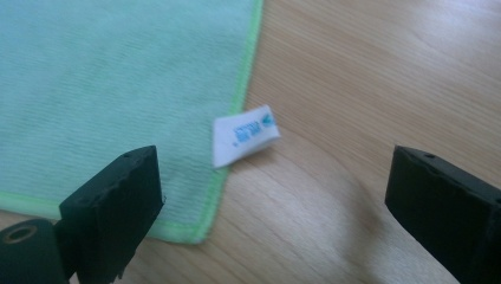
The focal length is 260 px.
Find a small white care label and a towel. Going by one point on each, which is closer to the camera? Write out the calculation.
Small white care label: at (246, 131), depth ≈ 11.7 cm
Towel: at (125, 70), depth ≈ 14.3 cm
Comparison: 11.7 < 14.3
Closer: small white care label
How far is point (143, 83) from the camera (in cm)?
13.9
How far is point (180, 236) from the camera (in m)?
0.10
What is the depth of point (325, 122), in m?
0.13
